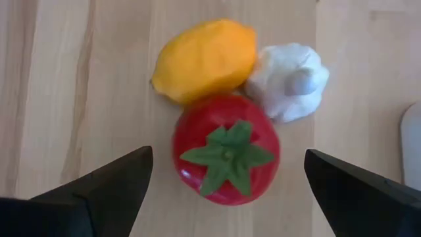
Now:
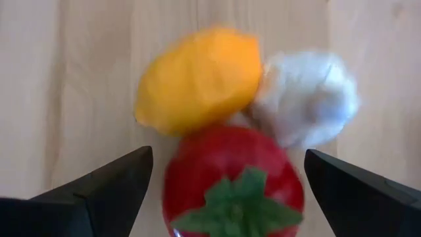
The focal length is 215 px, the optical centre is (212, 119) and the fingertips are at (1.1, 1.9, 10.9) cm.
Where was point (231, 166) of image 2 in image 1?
[227, 121]
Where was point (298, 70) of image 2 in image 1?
[284, 55]
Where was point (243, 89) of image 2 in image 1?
[240, 69]
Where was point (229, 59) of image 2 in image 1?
[230, 43]
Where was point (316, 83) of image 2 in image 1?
[295, 66]
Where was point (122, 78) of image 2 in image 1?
[140, 56]
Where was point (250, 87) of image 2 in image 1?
[246, 68]
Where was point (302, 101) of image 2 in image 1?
[284, 80]
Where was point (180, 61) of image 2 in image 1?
[192, 41]
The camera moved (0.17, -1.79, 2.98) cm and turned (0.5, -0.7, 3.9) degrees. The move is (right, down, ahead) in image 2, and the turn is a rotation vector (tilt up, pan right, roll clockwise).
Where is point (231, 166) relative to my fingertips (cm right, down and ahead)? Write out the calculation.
In image 1: (227, 121)
Lens distortion: small
Corrected for the turn = (227, 121) rotated by (-0.5, 0.7, -3.9) degrees = (230, 122)
Parallax in y = 122 - 166 = -44 px
Pixels from centre = 122 - 119 = 3 px
Depth = (focal length × move down - pixels from centre × move ahead) / parallax = (215 × (-1.79) - 3 × 2.98) / (-44) = (-384.85 - 8.94) / (-44) = -393.79 / (-44) = 8.9 cm
Right of the camera = (x - centre x) × depth / focal length = (231 - 212) × 8.9 / 215 = 0.8 cm
Down from the camera = (y - centre y) × depth / focal length = (166 - 119) × 8.9 / 215 = 1.9 cm
Offset = (right, down, depth) - fingertips = (0.8, 1.9, 8.9) - (1.1, 1.9, 10.9) = (-0.3, 0.0, -2.0) cm
If I closed now, would that point be between the fingertips? yes
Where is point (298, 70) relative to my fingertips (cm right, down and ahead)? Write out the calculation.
In image 1: (284, 55)
Lens distortion: small
Corrected for the turn = (284, 55) rotated by (-0.5, 0.7, -3.9) degrees = (282, 52)
Parallax in y = 52 - 70 = -18 px
Pixels from centre = 52 - 119 = -67 px
Depth = (focal length × move down - pixels from centre × move ahead) / parallax = (215 × (-1.79) - (-67) × 2.98) / (-18) = (-384.85 - (-199.66)) / (-18) = -185.19 / (-18) = 10.3 cm
Right of the camera = (x - centre x) × depth / focal length = (298 - 212) × 10.3 / 215 = 4.1 cm
Down from the camera = (y - centre y) × depth / focal length = (70 - 119) × 10.3 / 215 = -2.3 cm
Offset = (right, down, depth) - fingertips = (4.1, -2.3, 10.3) - (1.1, 1.9, 10.9) = (3.0, -4.2, -0.6) cm
If I closed now, would that point be between the fingertips? no
